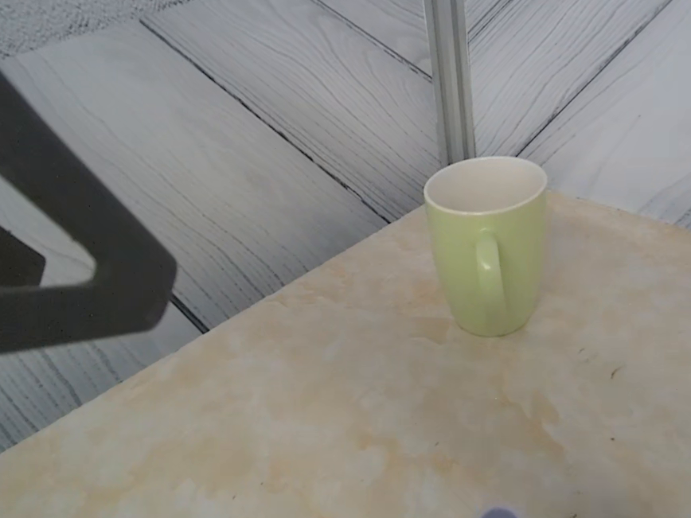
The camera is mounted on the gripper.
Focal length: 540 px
Find the true width of the green mug at pixel [486, 244]. Answer in inches.
about 2.8 inches
How far does the camera sit from the green mug at pixel [486, 244] in inches?
about 12.6 inches
